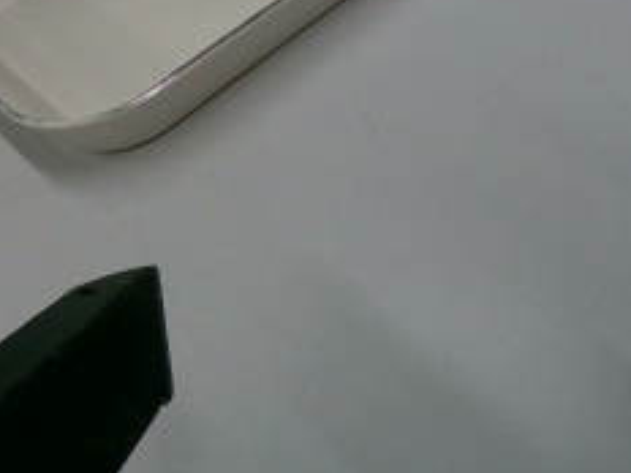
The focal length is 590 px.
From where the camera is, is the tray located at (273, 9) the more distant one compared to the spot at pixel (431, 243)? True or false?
True.
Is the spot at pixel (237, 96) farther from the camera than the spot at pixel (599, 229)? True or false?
True.
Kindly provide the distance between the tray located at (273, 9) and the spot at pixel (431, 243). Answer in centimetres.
Roughly 8.8 cm.
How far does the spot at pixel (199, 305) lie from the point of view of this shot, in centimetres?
Roughly 14.6 cm.
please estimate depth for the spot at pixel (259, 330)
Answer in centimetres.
Roughly 13.8 cm.
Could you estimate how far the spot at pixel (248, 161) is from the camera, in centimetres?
Roughly 17.0 cm.
